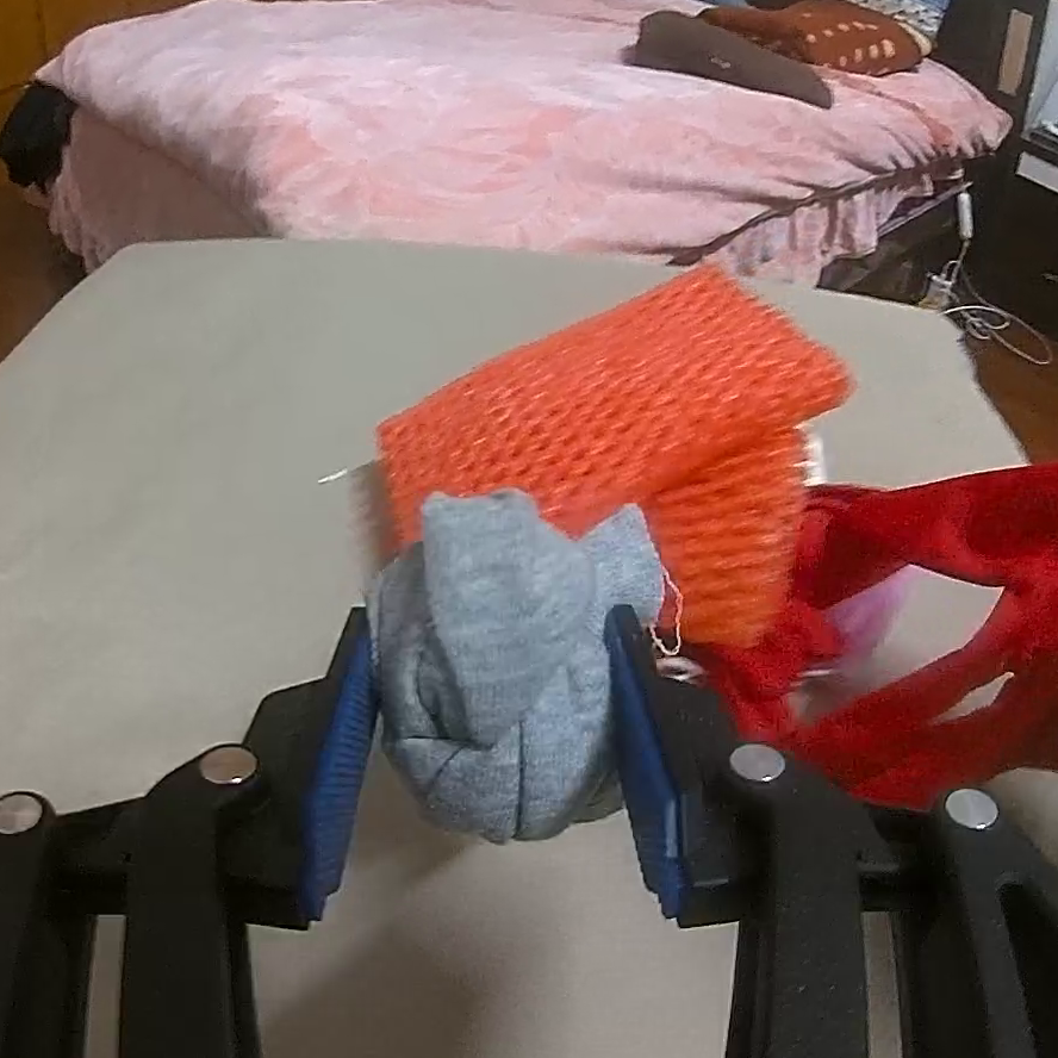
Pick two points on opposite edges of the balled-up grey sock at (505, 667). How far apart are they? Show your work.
True span ≈ 3.5 cm
Endpoints: (375, 651), (610, 681)
Apparent span = sqrt((610 - 375)^2 + (681 - 651)^2) = 237 px
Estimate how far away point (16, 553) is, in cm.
24.5
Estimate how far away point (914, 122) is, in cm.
109.0
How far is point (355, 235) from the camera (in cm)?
53.8
